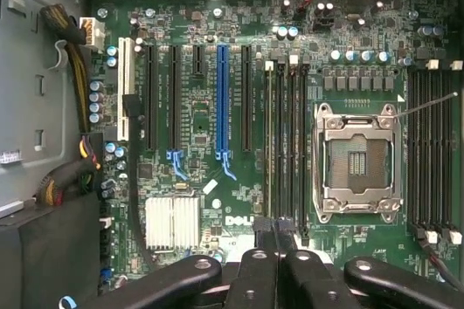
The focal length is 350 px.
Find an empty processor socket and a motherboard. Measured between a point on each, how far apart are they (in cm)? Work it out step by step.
Empty processor socket: at (356, 161), depth ~ 29.7 cm
Motherboard: at (206, 126), depth ~ 30.0 cm
Gap across the image ~ 13.4 cm
Depth gap = 30.0 - 29.7 = 0.3 cm
Straight-line distance = sqrt(gap across the image**2 + depth gap**2) = sqrt(13.4**2 + 0.3**2) = 13.4 cm
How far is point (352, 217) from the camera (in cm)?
29.9
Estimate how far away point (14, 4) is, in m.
0.21
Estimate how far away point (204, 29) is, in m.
0.30
